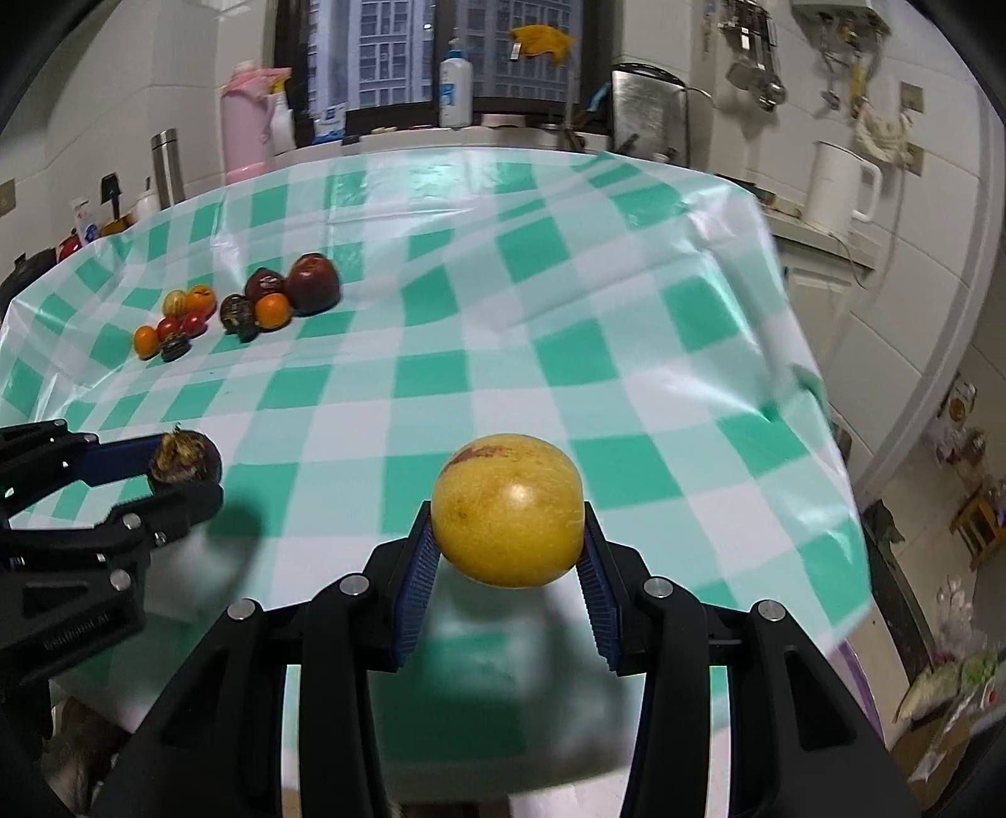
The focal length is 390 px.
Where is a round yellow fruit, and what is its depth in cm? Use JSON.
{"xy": [508, 518], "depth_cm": 8.9}
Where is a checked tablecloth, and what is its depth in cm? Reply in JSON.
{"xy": [566, 328], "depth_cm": 31.0}
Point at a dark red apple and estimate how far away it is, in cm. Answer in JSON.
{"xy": [313, 284], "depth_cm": 35.8}
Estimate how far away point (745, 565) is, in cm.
16.6
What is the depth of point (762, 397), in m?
0.244
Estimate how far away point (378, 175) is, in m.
0.420
